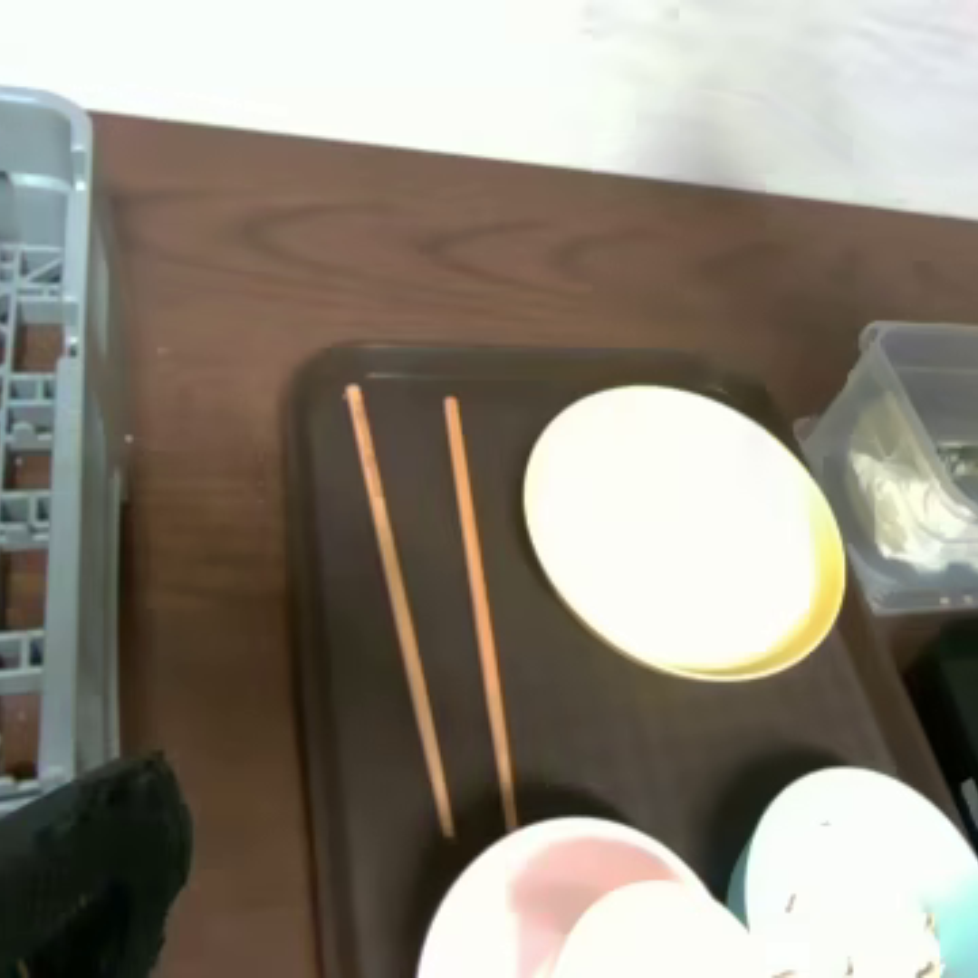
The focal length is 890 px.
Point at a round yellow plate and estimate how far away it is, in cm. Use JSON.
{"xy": [680, 520], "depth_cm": 49.3}
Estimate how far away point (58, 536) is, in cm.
28.5
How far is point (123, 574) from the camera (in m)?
0.385
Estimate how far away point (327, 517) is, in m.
0.428
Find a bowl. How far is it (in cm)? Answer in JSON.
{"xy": [859, 870], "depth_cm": 40.0}
